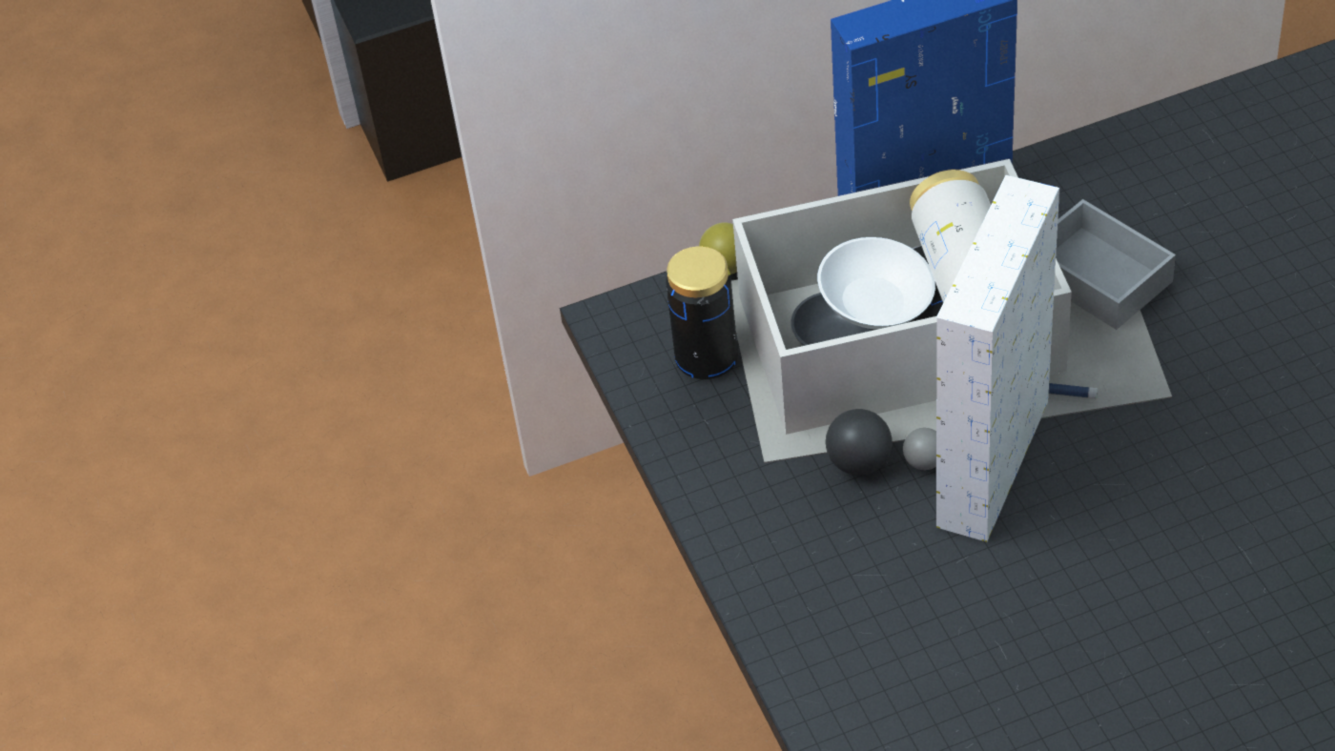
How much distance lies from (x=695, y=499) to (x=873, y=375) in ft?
0.719

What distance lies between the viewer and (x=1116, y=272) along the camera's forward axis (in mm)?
2606

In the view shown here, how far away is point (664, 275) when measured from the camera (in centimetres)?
266.5

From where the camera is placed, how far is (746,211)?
311.2 centimetres

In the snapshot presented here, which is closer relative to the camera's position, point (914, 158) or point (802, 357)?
point (802, 357)

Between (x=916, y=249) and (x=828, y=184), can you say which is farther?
(x=828, y=184)

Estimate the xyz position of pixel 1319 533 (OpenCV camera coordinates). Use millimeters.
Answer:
(632, 153, 2366)

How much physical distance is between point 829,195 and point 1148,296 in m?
0.669

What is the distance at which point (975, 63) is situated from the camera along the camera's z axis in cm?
251.6

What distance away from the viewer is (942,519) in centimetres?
239.2

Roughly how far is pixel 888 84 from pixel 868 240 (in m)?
0.164

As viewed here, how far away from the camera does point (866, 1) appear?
2.936 metres

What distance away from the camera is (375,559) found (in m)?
3.243

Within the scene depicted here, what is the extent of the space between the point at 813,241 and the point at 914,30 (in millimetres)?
260

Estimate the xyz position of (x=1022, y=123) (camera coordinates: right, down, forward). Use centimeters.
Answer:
(46.5, -33.0, 319.5)

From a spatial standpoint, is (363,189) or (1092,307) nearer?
(1092,307)

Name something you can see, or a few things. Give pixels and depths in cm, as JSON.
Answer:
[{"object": "jar", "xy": [702, 313], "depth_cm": 247.6}, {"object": "bowl", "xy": [875, 282], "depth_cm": 253.7}]

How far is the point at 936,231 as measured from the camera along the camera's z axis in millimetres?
2473
